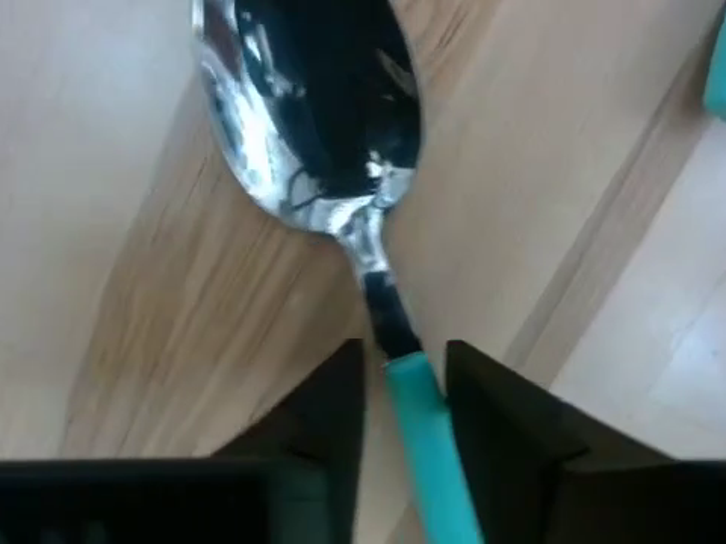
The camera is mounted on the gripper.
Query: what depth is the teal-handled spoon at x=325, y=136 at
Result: 3.5 inches
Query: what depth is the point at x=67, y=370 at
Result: 4.0 inches
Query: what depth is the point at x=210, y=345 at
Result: 4.2 inches
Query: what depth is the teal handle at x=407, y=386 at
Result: 4.0 inches
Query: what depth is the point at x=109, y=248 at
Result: 3.9 inches
